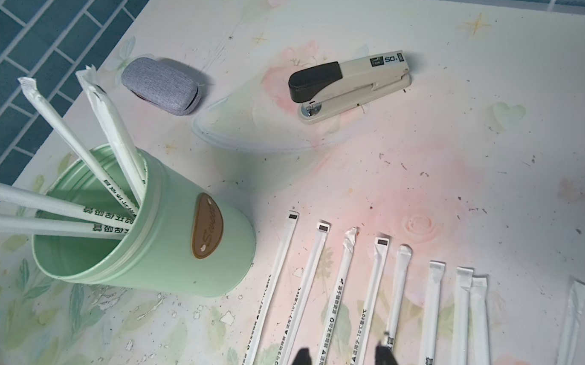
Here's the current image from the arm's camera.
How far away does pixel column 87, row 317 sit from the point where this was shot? 0.414 m
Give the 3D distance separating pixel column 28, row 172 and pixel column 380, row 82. 0.633 m
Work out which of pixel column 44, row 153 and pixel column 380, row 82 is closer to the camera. pixel column 380, row 82
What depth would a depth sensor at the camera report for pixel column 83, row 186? 0.284 m
